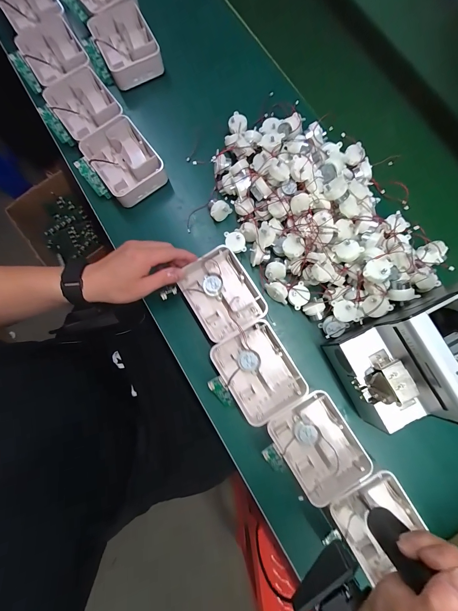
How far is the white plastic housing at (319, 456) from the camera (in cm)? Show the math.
Edges: (291, 407), (347, 492)
Real size ≈ 14.5 cm
Size in pixels = √((347 - 291)² + (492 - 407)²) = 102 px
Focal length ≈ 270 px
Depth = focal length · real size / size in pixels = 270 · 14.5 / 102 = 38.4 cm
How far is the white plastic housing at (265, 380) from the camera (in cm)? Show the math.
Edges: (235, 336), (281, 411)
Real size ≈ 13.3 cm
Size in pixels = √((281 - 235)² + (411 - 336)²) = 88 px
Depth = focal length · real size / size in pixels = 270 · 13.3 / 88 = 40.8 cm
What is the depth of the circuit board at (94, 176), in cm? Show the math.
Edges: (77, 160), (108, 199)
Real size ≈ 8.5 cm
Size in pixels = √((108 - 77)² + (199 - 160)²) = 50 px
Depth = focal length · real size / size in pixels = 270 · 8.5 / 50 = 45.9 cm
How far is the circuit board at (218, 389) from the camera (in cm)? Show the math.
Edges: (212, 379), (230, 406)
Real size ≈ 4.9 cm
Size in pixels = √((230 - 212)² + (406 - 379)²) = 32 px
Depth = focal length · real size / size in pixels = 270 · 4.9 / 32 = 41.3 cm
